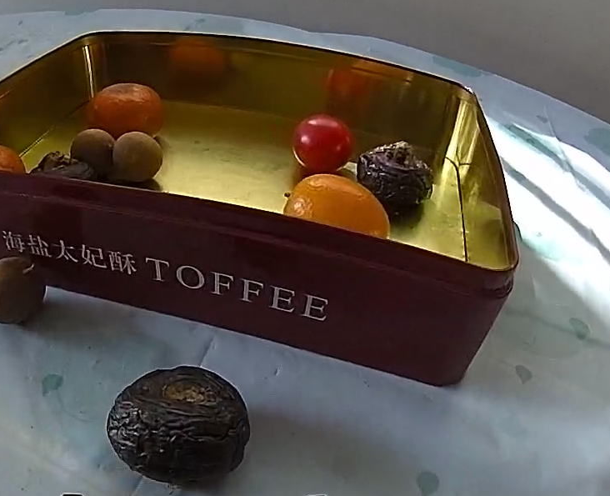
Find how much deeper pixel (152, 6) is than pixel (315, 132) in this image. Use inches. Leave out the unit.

15.4

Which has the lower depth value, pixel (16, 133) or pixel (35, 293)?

pixel (35, 293)

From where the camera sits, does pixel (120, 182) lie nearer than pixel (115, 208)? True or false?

False

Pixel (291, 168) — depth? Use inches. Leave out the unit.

10.5

